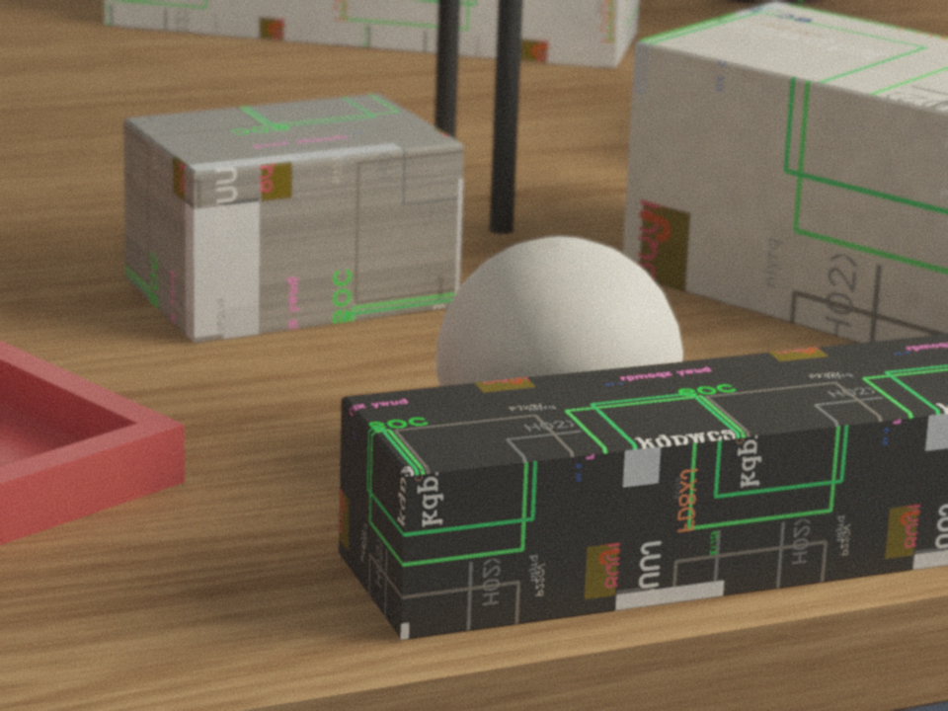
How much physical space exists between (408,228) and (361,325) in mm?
29

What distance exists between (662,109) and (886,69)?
63 millimetres

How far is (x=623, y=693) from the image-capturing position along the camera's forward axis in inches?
21.44

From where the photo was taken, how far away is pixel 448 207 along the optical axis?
0.709 meters

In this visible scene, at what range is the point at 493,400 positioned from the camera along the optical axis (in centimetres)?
55.8

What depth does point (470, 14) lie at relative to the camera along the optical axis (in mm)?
968

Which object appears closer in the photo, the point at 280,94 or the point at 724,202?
the point at 724,202

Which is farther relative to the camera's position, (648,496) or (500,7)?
(500,7)

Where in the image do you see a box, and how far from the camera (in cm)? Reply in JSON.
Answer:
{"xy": [291, 215], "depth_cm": 68.8}

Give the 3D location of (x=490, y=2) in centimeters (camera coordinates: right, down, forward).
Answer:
(0.6, -12.9, 96.5)

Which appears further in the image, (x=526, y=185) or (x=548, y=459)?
(x=526, y=185)

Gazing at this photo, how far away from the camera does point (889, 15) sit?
1.060 m

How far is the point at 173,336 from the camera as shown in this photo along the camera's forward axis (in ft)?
2.276

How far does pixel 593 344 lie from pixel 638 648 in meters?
0.074

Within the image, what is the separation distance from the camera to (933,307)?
2.255ft

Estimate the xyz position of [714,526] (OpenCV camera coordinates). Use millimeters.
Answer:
(50, 36, 552)

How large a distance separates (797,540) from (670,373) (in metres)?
0.047

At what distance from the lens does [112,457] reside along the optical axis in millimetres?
588
